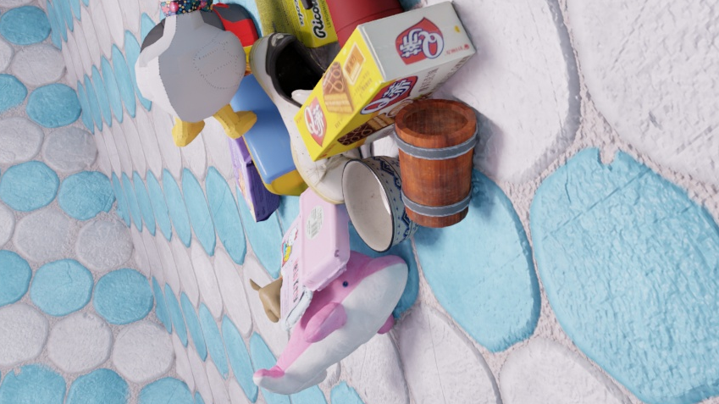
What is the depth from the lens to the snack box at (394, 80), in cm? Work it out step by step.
Edge pixels: (298, 131), (456, 11)
Actual span across the view: about 21.2 cm
Apparent span = sqrt((456 - 298)^2 + (131 - 11)^2) = 198 px
Focal length: about 780 px
Depth = focal length * actual span / apparent span = 780 * 21.2 / 198 = 83.5 cm
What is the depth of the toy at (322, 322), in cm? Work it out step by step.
Edge pixels: (399, 257), (273, 392)
Actual span across the view: about 24.8 cm
Apparent span = sqrt((399 - 273)^2 + (392 - 257)^2) = 185 px
Depth = focal length * actual span / apparent span = 780 * 24.8 / 185 = 104.6 cm
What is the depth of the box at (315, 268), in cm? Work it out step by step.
Edge pixels: (338, 205), (286, 330)
Actual span across the view: about 18.2 cm
Apparent span = sqrt((338 - 286)^2 + (330 - 205)^2) = 135 px
Depth = focal length * actual span / apparent span = 780 * 18.2 / 135 = 105.2 cm
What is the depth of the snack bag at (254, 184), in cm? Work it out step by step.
Edge pixels: (228, 139), (267, 219)
Actual span across the view: about 14.9 cm
Apparent span = sqrt((267 - 228)^2 + (219 - 139)^2) = 89 px
Depth = focal length * actual span / apparent span = 780 * 14.9 / 89 = 130.6 cm
